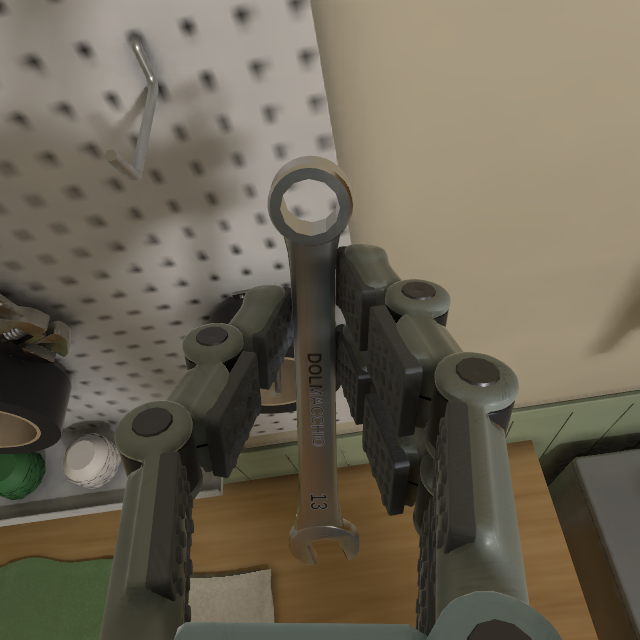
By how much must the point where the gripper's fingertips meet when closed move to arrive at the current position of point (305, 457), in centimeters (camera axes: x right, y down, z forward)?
(-0.4, 4.8, 3.5)

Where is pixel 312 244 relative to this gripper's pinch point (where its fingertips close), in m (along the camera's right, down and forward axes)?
(0.000, -0.021, -0.014)

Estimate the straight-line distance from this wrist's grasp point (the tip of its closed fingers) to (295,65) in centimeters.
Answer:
16.5

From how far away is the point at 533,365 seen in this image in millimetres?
624

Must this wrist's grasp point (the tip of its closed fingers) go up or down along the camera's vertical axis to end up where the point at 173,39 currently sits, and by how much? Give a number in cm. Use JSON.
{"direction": "up", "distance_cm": 13.2}

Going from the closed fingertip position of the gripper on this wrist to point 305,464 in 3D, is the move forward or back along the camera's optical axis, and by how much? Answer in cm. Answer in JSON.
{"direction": "forward", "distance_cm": 3.7}

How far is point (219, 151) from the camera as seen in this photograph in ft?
0.944

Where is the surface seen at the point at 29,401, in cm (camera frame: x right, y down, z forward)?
(-24.0, 6.7, 41.7)

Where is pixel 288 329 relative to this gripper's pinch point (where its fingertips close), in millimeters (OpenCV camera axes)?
(-8, 1, 1)

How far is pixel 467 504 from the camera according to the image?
0.228ft

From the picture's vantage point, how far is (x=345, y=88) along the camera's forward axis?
0.939 feet

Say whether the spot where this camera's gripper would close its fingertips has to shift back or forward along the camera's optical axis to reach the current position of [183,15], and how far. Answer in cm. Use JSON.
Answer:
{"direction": "forward", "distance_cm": 7.9}

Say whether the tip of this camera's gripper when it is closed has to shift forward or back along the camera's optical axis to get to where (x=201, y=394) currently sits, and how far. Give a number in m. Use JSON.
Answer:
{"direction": "back", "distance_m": 0.038}

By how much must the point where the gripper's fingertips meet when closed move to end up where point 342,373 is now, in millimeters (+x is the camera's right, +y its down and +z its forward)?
(8, 14, 6)

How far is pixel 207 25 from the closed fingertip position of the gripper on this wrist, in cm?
16.7

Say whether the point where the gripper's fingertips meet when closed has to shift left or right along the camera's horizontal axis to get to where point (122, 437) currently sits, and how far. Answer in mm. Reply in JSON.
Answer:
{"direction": "left", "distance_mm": 36}

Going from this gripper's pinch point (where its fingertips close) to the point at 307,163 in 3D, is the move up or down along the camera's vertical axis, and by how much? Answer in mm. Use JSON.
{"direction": "up", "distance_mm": 39}

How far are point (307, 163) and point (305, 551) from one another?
0.534 feet
